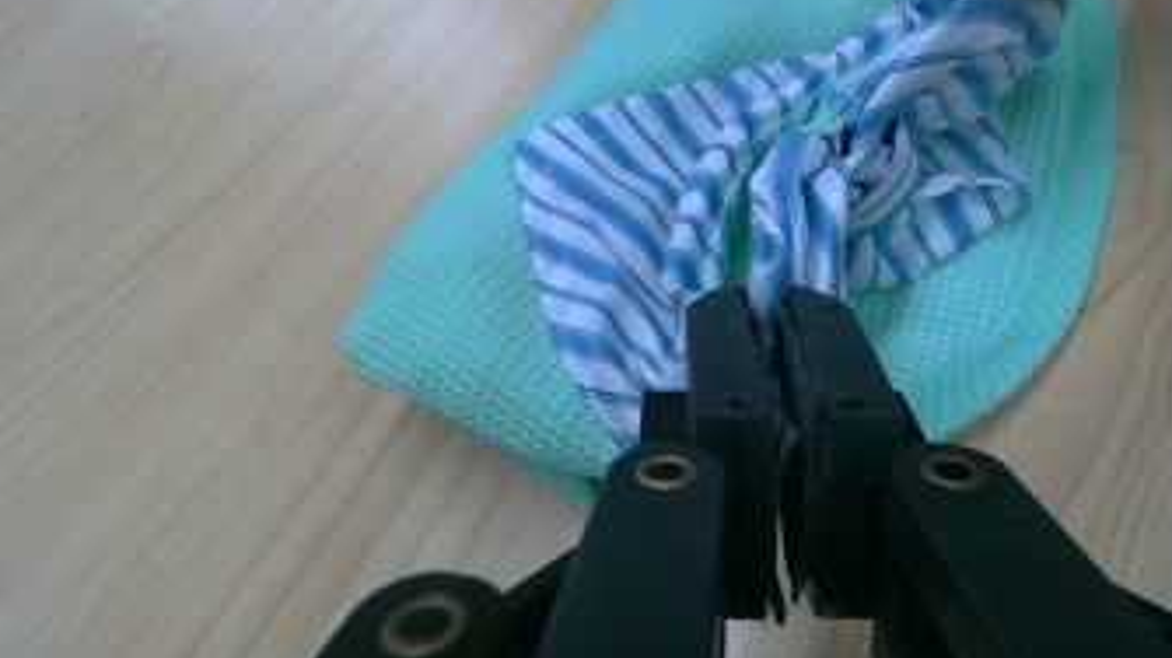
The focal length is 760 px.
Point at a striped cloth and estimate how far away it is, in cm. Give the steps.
Location: (827, 155)
Edge pixels: (544, 309), (1065, 8)
Apparent size = √((1065 - 544)² + (309 - 8)²) = 602 px
Actual size ≈ 10.8 cm
Distance from the camera = focal length × actual size / apparent size = 760 × 10.8 / 602 = 13.6 cm
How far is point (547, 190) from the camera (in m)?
0.150
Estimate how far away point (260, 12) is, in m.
0.240
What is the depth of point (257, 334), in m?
0.182
